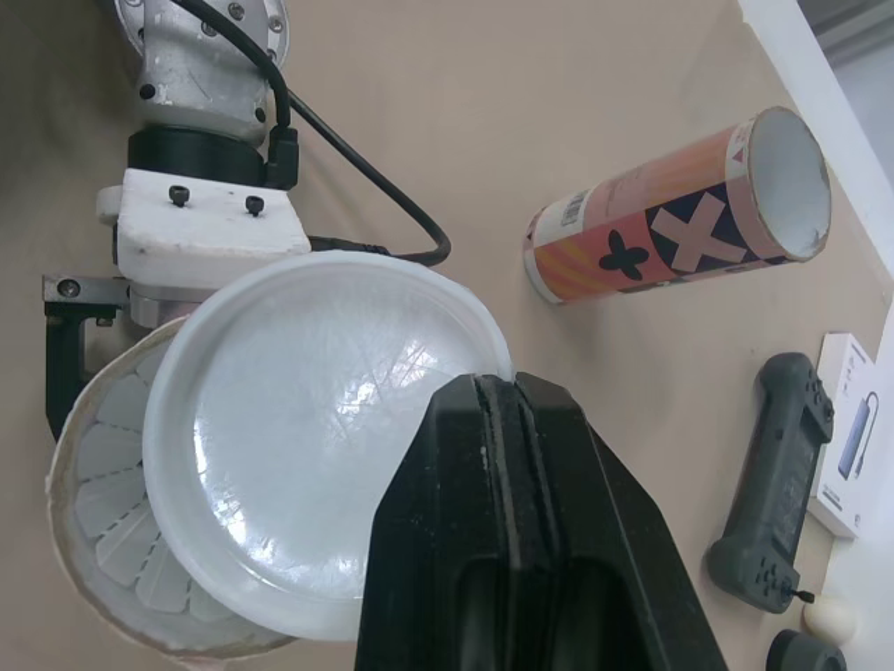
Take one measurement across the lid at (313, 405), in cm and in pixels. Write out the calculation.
Real size ≈ 6.9 cm
Edge pixels: (205, 589), (399, 261)
Size in the image = √((399 - 205)² + (589 - 261)²) = 381 px
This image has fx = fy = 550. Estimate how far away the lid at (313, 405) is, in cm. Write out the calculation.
Distance = focal length · real size / size in the image = 550 · 6.9 / 381 = 10.0 cm
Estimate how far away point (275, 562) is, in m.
0.104
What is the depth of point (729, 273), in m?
0.268
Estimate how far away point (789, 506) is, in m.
0.458
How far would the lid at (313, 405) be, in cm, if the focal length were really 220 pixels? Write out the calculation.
Distance = focal length · real size / size in the image = 220 · 6.9 / 381 = 4.0 cm
